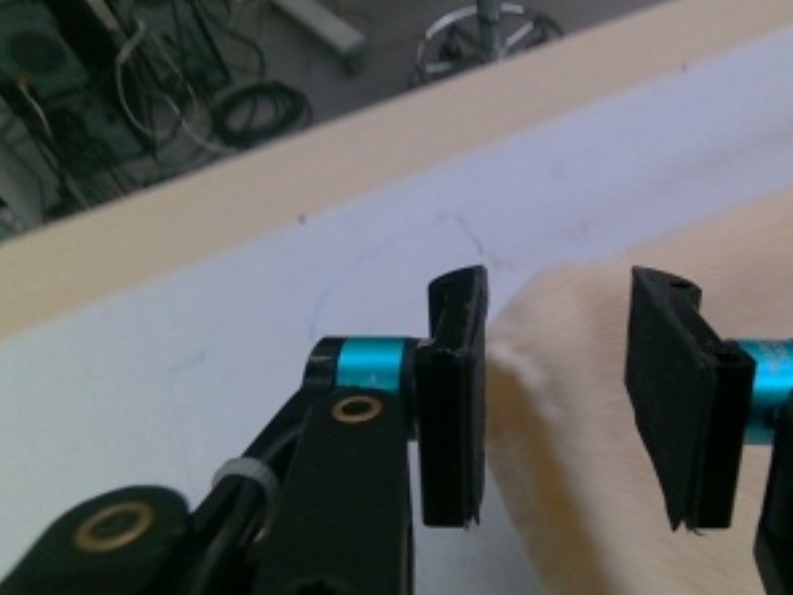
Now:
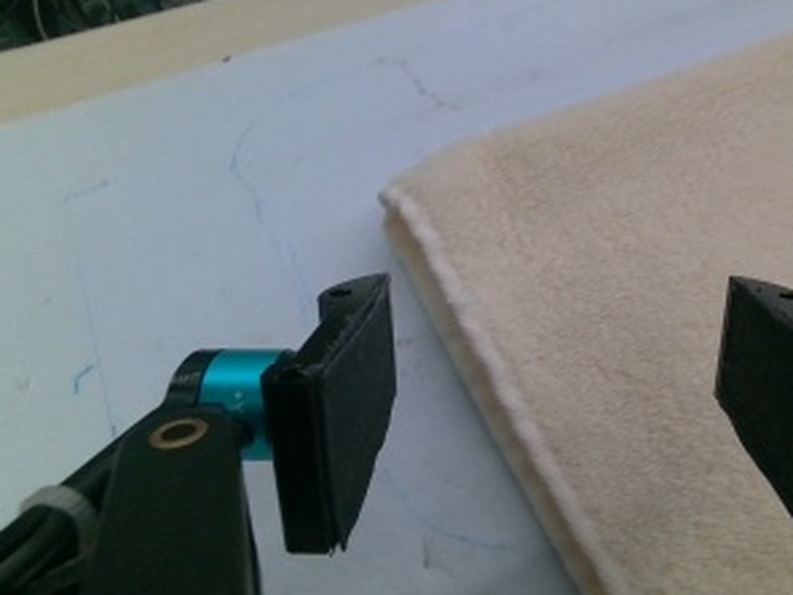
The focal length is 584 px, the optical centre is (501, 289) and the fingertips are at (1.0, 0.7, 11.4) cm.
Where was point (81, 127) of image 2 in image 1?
[178, 296]
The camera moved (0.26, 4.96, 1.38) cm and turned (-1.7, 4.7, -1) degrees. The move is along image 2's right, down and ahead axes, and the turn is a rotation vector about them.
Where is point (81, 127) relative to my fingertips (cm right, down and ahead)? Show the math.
In image 1: (178, 296)
Lens distortion: small
Corrected for the turn = (178, 296) rotated by (1.7, -4.7, 1) degrees = (112, 272)
Disparity in y = 272 − 127 = 145 px
Pixels from centre = 272 − 289 = -17 px
Depth = (focal length × move down − pixels from centre × move ahead) ÷ disparity = (584 × 4.96 − (-17) × 1.38) ÷ 145 = (2896.64 − (-23.46)) ÷ 145 = 2920.1 ÷ 145 = 20.1 cm
Right of the camera ≈ -14.6 cm
Down from the camera ≈ -5.7 cm
From the fingertips = (right, down, depth) − fingertips = (-14.6, -5.7, 20.1) − (1.0, 0.7, 11.4) = (-15.6, -6.4, 8.7) cm
Would the fingertips close on that exact spot? no
